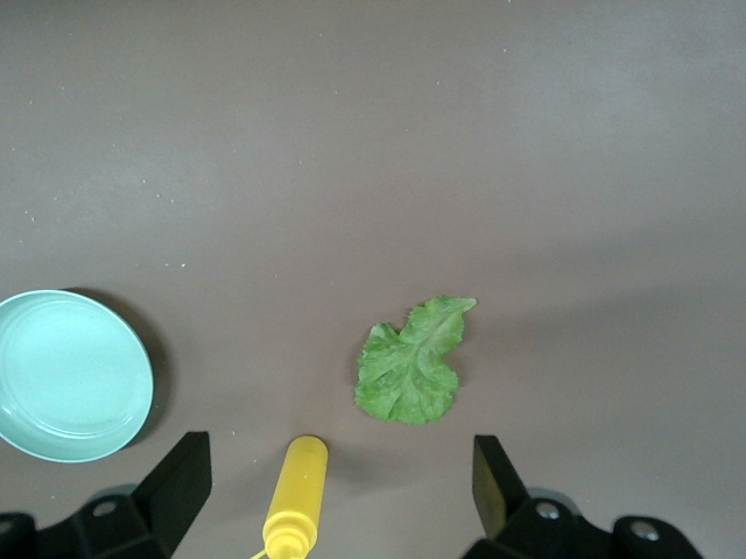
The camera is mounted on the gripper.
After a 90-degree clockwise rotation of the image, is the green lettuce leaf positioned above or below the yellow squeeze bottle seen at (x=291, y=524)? below
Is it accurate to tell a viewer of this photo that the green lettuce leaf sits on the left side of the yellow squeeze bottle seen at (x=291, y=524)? no
